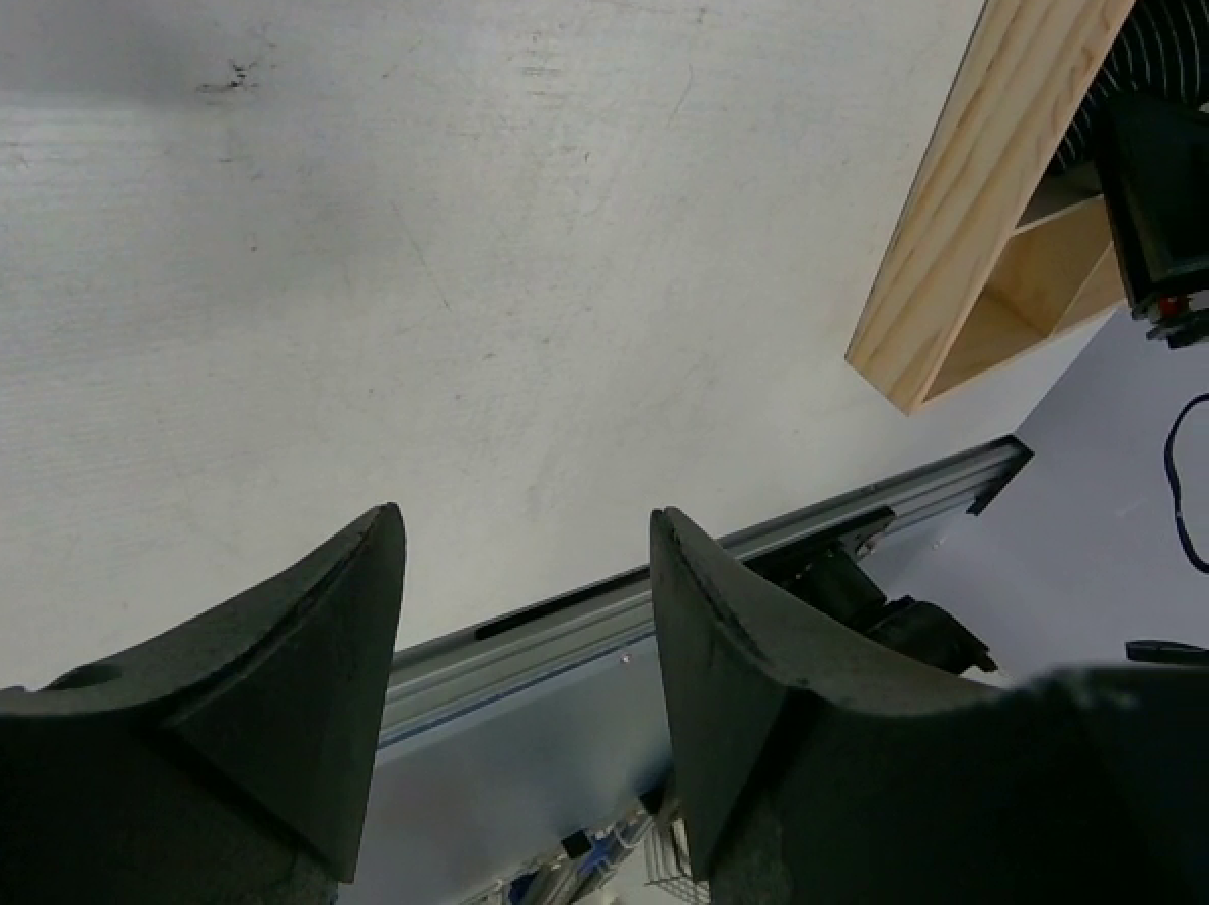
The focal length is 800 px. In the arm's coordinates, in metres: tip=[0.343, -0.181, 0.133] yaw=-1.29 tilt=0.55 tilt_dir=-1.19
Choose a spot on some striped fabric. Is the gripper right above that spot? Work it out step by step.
Striped fabric: pixel (1157, 55)
Spot straight below the gripper: (320, 215)
Offset right in the image ≈ 0.317 m
Offset up in the image ≈ -0.006 m (measured parallel to the ground, though from here the point appears above the landing spot)
Image right, in the arm's axes = (cos(yaw), sin(yaw)) = (cos(-1.29), sin(-1.29)) = (0.277, -0.961)
Image up, in the arm's axes = (-sin(yaw), cos(yaw)) = (0.961, 0.277)
Move = offset right × image right + offset up × image up = 0.317 × (0.277, -0.961) + (-0.006) × (0.961, 0.277) = (0.082, -0.306) m
Target = tip + move = (0.343, -0.181) + (0.082, -0.306) = (0.425, -0.487) m
Length of the move = √(0.082² + (-0.306)²) = 0.317 m
Lined up (within 0.02 m)? 0.317 ≥ 0.02, so no
